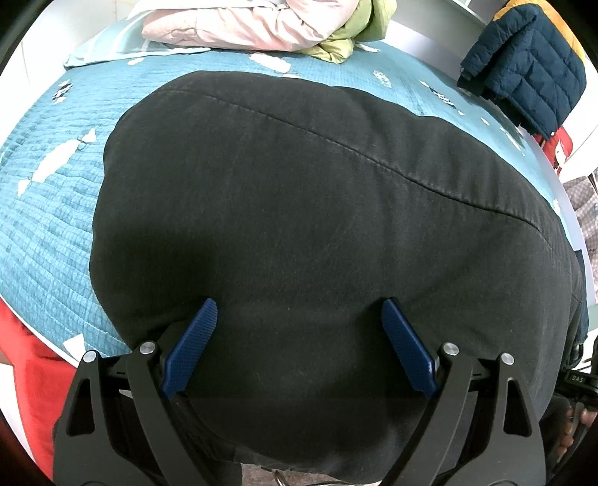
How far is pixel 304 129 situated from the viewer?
127mm

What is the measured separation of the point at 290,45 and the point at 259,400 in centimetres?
52.3

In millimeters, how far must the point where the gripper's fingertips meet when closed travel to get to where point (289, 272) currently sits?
32

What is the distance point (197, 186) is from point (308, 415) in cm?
12.5

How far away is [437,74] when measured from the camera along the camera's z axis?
65.2 centimetres

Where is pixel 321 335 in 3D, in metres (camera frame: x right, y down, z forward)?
(0.011, 0.044, 0.101)

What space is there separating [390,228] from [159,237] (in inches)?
4.72

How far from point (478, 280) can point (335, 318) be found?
103 mm

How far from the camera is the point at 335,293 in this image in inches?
4.24

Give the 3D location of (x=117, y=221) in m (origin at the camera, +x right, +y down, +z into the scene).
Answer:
(-0.097, -0.010, 0.093)

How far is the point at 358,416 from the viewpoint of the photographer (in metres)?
0.085

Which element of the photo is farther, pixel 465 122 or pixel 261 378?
pixel 465 122

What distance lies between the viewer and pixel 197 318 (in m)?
0.083

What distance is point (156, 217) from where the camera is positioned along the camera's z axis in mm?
99

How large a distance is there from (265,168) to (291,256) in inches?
1.91

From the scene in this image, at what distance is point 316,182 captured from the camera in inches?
4.67

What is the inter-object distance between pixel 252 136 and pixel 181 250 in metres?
0.074

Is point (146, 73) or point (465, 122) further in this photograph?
point (465, 122)

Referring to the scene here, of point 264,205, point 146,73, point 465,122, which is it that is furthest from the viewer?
point 465,122

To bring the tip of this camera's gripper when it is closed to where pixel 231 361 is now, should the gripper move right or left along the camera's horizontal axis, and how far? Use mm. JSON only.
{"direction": "left", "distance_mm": 31}

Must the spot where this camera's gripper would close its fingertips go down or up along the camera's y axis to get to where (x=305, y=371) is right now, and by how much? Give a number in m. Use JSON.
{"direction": "down", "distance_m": 0.025}

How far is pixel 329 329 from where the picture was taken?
0.336ft

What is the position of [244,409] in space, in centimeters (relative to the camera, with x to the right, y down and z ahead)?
(-2.5, 7.6, 8.2)

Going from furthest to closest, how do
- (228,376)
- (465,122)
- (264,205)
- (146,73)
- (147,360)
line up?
(465,122) → (146,73) → (264,205) → (228,376) → (147,360)

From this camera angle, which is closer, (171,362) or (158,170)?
(171,362)

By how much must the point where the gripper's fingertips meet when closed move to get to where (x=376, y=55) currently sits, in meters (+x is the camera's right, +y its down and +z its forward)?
(0.255, -0.647, 0.405)

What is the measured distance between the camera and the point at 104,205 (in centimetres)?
9.3
